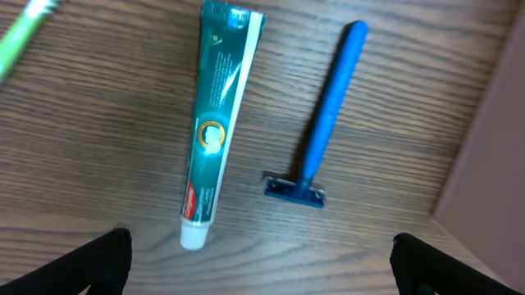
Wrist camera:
When a scanner sweeps this picture from top to bottom, does it reach the toothpaste tube @ 232,24 earlier than the blue razor @ 298,192?
Answer:
yes
Suppose the blue razor @ 298,192 stays put and the green toothbrush @ 15,41 is blown away from it. Would the green toothbrush @ 15,41 drift to the right in the photo?
Answer:
no
With pixel x growing to the right, is the x of the toothpaste tube @ 232,24 minus the x of the green toothbrush @ 15,41 positive or negative?
Answer:
positive
If y coordinates were measured upward from the bottom edge of the photo, which of the blue razor @ 298,192 or the toothpaste tube @ 232,24 would have the smaller y?
Answer:
the blue razor
